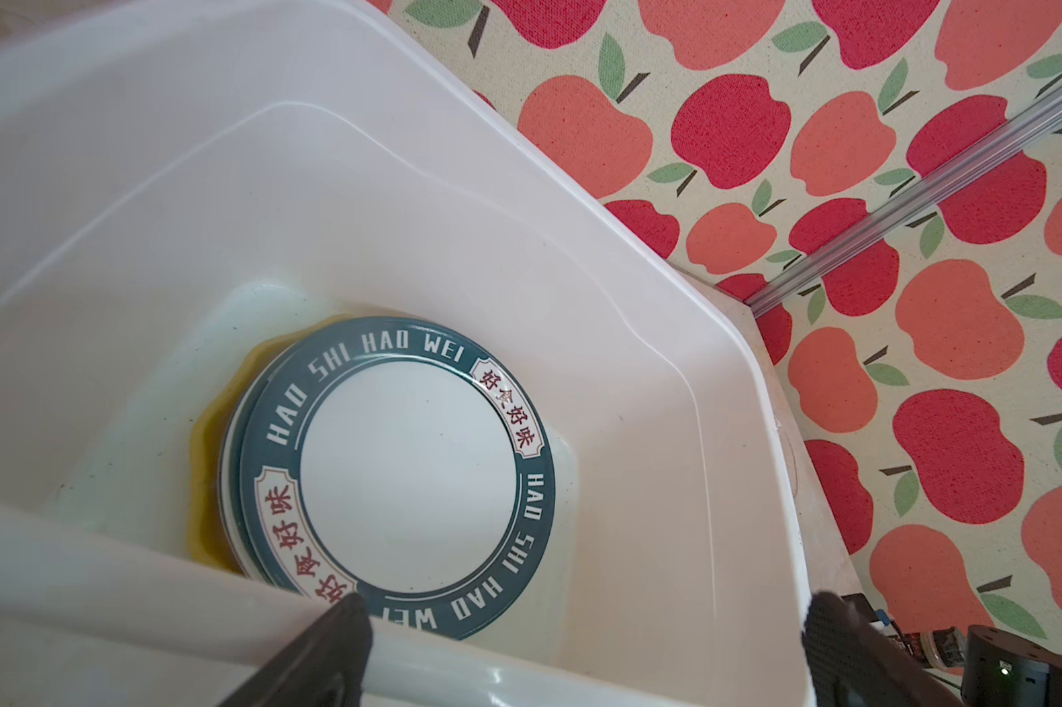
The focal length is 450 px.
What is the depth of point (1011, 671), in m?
0.34
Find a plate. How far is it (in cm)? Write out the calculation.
Pixel: (395, 483)
Opposite edges: (248, 422), (553, 515)
Size in pixels = sqrt((553 - 248)^2 + (515 - 422)^2) = 319 px
True size: about 17.7 cm
Distance = focal length * true size / size in pixels = 450 * 17.7 / 319 = 25.0 cm
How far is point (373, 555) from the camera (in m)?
0.23
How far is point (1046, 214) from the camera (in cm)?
64.2
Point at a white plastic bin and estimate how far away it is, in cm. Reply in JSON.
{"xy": [225, 159], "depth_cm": 19.2}
